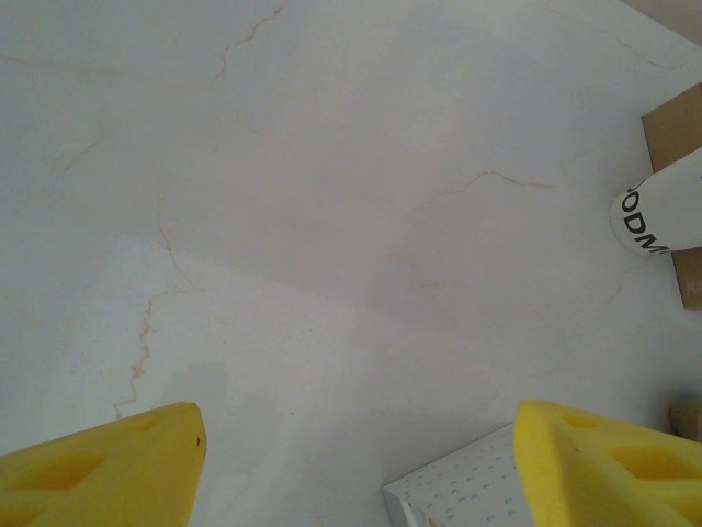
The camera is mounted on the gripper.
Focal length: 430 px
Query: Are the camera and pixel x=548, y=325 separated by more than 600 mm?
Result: no
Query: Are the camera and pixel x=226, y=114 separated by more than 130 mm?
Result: yes
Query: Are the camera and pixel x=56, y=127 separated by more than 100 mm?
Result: yes
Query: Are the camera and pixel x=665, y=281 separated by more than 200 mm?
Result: yes
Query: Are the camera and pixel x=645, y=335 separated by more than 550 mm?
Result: no
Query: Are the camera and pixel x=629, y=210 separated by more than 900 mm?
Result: no
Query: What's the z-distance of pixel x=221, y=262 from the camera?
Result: 271 mm
